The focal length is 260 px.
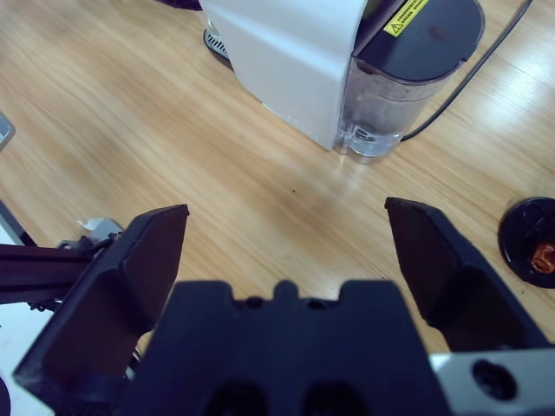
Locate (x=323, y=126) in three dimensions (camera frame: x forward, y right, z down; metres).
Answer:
(0.304, 0.046, -0.111)

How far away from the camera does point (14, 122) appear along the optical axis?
42.5cm

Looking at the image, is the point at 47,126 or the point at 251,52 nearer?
the point at 251,52

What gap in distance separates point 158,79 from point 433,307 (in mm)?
480

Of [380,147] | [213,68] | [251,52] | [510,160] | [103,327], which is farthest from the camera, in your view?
[213,68]

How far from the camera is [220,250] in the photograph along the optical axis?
0.35 meters

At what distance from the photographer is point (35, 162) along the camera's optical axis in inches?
15.96

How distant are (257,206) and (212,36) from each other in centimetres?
26.5

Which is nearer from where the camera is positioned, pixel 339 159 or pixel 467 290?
pixel 467 290

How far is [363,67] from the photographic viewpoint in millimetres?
195

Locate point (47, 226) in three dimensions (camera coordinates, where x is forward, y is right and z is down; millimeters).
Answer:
(383, -359, 10)

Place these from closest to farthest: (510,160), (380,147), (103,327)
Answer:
(103,327) < (380,147) < (510,160)

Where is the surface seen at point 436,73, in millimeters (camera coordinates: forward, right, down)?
(184, 109, -106)

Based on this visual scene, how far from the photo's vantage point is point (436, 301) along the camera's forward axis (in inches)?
3.19

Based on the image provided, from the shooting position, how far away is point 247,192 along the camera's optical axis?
0.36 metres

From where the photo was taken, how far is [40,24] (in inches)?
18.12

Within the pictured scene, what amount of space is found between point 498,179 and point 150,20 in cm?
58.7

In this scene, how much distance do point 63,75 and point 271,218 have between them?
445 millimetres

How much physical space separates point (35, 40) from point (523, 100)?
2.681 ft

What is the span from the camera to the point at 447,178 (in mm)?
335

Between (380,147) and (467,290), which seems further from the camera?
(380,147)

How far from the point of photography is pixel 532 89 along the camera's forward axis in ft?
1.12

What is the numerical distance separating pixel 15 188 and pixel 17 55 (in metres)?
0.27
